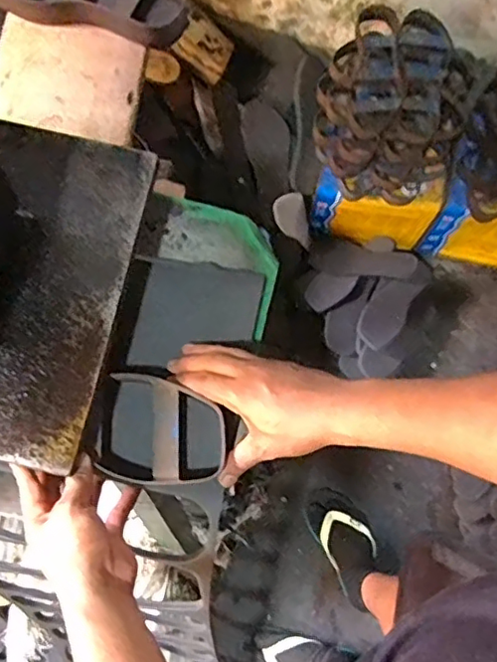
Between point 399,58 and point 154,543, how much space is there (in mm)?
924

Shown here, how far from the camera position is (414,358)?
1385mm

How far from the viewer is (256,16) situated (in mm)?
1244

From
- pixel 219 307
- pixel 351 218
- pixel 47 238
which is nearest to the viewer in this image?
pixel 47 238

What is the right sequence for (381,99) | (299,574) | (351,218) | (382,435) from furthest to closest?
(351,218)
(299,574)
(381,99)
(382,435)

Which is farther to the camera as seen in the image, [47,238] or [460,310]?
[460,310]

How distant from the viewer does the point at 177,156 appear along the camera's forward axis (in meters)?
1.241

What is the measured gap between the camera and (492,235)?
1.343 m

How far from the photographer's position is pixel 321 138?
118.4 centimetres

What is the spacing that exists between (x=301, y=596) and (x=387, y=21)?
1.104 meters

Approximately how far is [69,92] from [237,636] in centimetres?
100.7

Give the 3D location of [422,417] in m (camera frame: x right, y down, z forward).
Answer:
(0.125, 0.064, 0.437)

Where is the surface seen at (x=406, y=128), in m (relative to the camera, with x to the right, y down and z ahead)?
(0.270, -0.343, 1.126)

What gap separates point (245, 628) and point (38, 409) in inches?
35.03

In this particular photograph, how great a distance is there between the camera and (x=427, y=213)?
132.3 centimetres

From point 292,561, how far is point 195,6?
1.107 m

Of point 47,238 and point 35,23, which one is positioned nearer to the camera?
point 47,238

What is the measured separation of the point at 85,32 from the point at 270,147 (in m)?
0.640

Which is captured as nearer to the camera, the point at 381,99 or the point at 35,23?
the point at 35,23

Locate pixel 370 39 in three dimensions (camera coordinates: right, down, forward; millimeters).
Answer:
(208, -500, 1150)

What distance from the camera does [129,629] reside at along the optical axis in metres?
0.397

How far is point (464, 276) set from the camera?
1.448m

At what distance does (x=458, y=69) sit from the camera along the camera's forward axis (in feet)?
4.107
